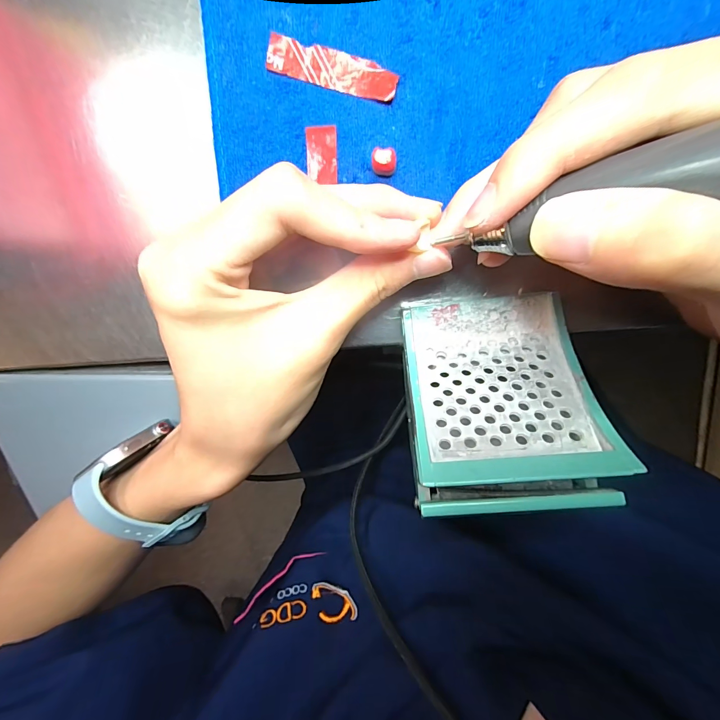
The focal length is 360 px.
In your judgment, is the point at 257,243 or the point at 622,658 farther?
the point at 622,658

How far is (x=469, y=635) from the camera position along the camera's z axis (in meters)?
0.180

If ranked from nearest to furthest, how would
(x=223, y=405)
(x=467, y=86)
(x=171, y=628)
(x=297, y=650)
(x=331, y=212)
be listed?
1. (x=331, y=212)
2. (x=223, y=405)
3. (x=467, y=86)
4. (x=297, y=650)
5. (x=171, y=628)

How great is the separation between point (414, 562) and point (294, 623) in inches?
3.16

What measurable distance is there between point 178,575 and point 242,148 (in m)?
1.447

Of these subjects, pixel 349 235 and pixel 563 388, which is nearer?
pixel 349 235

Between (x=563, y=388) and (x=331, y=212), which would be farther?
(x=563, y=388)

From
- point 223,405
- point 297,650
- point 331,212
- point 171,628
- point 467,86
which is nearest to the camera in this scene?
point 331,212

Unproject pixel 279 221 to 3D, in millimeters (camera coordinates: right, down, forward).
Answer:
(-24, -41, 106)

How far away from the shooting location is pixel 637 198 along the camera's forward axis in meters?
0.077

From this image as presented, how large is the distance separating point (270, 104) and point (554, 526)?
259mm

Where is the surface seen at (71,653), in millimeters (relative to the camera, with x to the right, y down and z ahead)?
(-169, 171, 208)

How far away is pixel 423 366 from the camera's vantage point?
0.168 metres

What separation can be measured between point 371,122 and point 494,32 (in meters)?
0.061

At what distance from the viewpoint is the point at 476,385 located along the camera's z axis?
15.8 centimetres

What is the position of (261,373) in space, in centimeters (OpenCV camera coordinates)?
(-3.6, 0.5, 13.0)

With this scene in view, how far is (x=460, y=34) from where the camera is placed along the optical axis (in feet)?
0.495

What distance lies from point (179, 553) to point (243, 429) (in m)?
1.375

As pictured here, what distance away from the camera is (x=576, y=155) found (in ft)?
0.285

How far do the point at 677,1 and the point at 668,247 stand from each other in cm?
15.4

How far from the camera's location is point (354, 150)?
165 mm

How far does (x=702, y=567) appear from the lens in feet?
0.481

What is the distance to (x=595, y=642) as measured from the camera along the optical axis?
15.0cm
